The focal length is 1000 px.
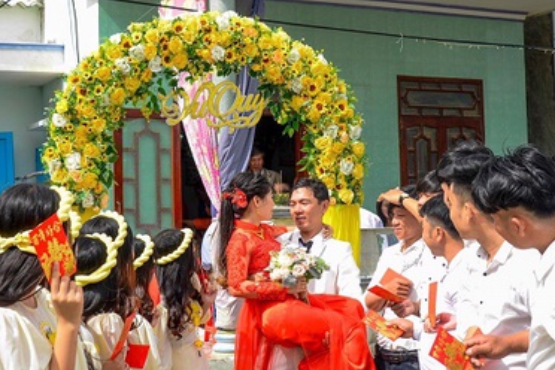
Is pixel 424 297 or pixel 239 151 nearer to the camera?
pixel 424 297

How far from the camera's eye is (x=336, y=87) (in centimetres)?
692

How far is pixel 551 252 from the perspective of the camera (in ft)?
8.98

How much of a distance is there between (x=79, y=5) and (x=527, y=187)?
8853 millimetres

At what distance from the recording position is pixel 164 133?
427 inches

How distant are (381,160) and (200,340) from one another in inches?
305

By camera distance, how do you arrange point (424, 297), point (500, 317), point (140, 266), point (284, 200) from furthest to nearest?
point (284, 200)
point (424, 297)
point (140, 266)
point (500, 317)

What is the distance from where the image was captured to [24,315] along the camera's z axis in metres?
3.02

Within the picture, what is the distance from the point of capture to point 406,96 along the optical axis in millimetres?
12603

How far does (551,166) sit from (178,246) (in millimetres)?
2184

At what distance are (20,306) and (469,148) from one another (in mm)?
1777

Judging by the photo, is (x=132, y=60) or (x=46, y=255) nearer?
(x=46, y=255)

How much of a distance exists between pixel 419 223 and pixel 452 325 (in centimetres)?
96

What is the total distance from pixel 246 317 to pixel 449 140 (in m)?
7.94

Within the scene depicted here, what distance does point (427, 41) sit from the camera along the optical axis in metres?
12.7

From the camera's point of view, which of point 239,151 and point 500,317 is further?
point 239,151

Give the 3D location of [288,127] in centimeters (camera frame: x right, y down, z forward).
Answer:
(8, -39, 683)

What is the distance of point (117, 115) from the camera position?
21.8 ft

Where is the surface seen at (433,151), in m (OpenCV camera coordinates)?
(1.97, -0.42, 12.71)

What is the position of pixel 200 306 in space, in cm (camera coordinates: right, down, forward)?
(-37, 58, 477)

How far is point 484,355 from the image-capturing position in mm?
3293

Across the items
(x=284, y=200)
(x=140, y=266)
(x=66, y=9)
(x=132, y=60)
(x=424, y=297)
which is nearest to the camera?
(x=140, y=266)

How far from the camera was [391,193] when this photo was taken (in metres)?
5.05
